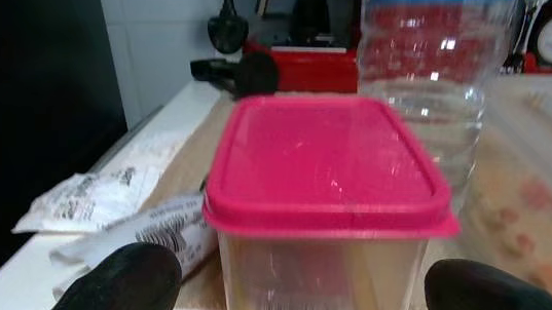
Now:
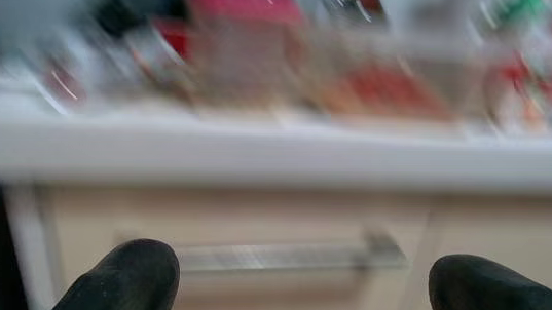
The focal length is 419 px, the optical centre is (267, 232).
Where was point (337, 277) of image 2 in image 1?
out of view
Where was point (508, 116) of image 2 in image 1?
out of view
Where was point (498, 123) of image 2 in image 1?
out of view
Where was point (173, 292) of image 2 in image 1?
on the gripper
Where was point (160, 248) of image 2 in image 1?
on the gripper
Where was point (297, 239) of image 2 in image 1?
out of view
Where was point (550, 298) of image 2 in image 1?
on the gripper
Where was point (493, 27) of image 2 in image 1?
out of view
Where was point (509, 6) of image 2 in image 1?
out of view
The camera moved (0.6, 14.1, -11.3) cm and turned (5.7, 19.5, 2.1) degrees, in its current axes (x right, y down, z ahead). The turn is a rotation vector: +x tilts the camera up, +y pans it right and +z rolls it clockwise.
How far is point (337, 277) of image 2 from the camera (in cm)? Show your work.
Same point in image 1: out of view, so can't triangulate
Estimated depth ≈ 32.1 cm
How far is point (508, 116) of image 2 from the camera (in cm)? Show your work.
Same point in image 1: out of view, so can't triangulate
Estimated depth ≈ 32.0 cm
